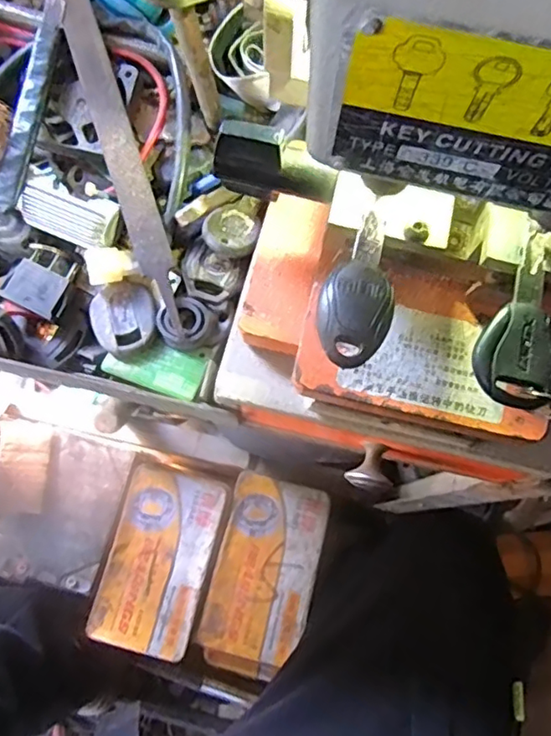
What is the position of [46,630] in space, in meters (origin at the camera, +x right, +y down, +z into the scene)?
(-0.223, 0.254, 0.578)

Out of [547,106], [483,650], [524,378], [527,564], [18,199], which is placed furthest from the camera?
[527,564]

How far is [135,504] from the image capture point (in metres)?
0.596

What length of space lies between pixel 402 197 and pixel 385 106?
81 millimetres

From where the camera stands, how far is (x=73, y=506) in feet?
1.962

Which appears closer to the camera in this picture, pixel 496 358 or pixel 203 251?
pixel 496 358

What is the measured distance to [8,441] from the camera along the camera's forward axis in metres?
0.598

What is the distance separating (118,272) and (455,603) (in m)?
0.410

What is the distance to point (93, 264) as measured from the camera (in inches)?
10.93

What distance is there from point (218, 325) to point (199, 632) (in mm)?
393

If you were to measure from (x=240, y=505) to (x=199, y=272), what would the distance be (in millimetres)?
364

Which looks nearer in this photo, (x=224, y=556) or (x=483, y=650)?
(x=483, y=650)

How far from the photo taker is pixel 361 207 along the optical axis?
0.201 meters

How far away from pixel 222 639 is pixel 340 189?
0.494 m

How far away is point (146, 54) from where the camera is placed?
29.9 centimetres

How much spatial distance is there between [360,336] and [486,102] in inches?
3.33

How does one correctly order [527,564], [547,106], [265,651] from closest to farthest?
[547,106] < [265,651] < [527,564]

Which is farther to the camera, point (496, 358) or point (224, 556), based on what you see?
point (224, 556)

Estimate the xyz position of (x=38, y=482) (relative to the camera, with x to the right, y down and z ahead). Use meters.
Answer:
(-0.245, 0.116, 0.604)

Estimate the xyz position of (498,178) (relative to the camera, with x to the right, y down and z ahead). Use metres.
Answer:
(0.055, -0.047, 0.141)

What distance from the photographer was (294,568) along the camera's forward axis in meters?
0.583

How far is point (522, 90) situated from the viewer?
0.111 m

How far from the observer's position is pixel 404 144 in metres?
0.137
